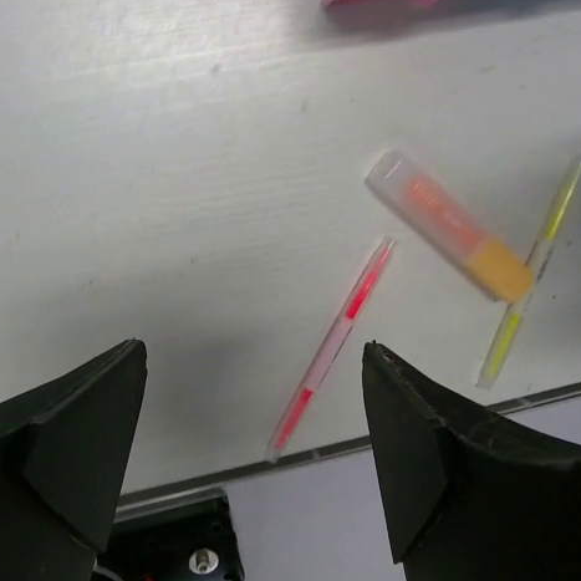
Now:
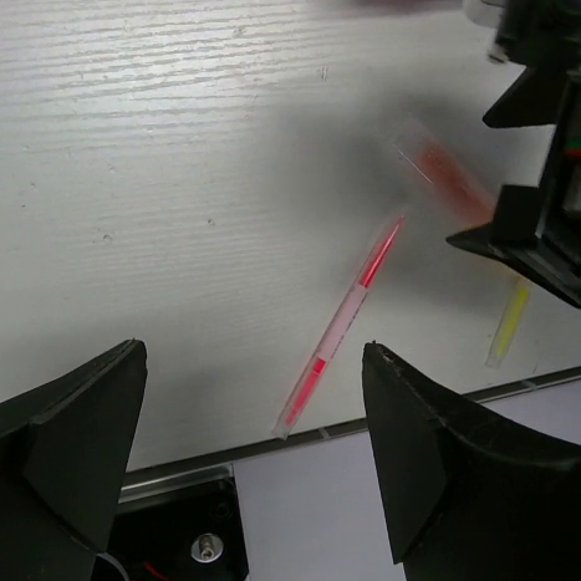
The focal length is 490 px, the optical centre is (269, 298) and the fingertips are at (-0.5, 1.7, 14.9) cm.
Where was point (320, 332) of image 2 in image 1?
[308, 360]
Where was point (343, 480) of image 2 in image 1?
[336, 497]
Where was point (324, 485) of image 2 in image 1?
[316, 502]
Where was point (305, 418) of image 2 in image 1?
[295, 441]
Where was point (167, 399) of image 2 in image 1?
[168, 409]
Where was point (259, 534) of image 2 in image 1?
[254, 549]
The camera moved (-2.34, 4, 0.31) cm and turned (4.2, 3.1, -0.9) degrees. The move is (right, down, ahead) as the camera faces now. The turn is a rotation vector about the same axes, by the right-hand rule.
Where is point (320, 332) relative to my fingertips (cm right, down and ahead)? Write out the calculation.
Match in image 1: (308, 360)
Lens distortion: small
With the camera's turn undone = (308, 360) rotated by (-4.2, -3.1, 0.9) degrees = (280, 397)
Parallax in y = 397 - 332 = 65 px
Pixels from centre = 397 - 298 = 99 px
Depth = (focal length * move down - pixels from centre * move ahead) / parallax = (490 * 4 - 99 * 0.31) / 65 = (1960 - 30.69) / 65 = 1929.31 / 65 = 29.7 cm
Right of the camera = (x - centre x) * depth / focal length = (320 - 269) * 29.7 / 490 = 3.1 cm
Down from the camera = (y - centre y) * depth / focal length = (332 - 298) * 29.7 / 490 = 2.1 cm
Offset = (right, down, depth) - fingertips = (3.1, 2.1, 29.7) - (-0.5, 1.7, 14.9) = (3.6, 0.4, 14.8) cm
If I closed now, would that point be between the fingertips? no
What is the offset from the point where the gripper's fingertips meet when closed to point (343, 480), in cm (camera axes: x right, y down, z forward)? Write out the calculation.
Match in image 1: (336, 497)
Lens distortion: small
With the camera's turn undone = (336, 497) rotated by (-4.2, -3.1, 0.9) degrees = (307, 540)
Parallax in y = 540 - 480 = 60 px
Pixels from centre = 540 - 298 = 242 px
Depth = (focal length * move down - pixels from centre * move ahead) / parallax = (490 * 4 - 242 * 0.31) / 60 = (1960 - 75.02) / 60 = 1884.98 / 60 = 31.4 cm
Right of the camera = (x - centre x) * depth / focal length = (343 - 269) * 31.4 / 490 = 4.7 cm
Down from the camera = (y - centre y) * depth / focal length = (480 - 298) * 31.4 / 490 = 11.7 cm
Offset = (right, down, depth) - fingertips = (4.7, 11.7, 31.4) - (-0.5, 1.7, 14.9) = (5.2, 10.0, 16.5) cm
If I closed now, would that point be between the fingertips? no
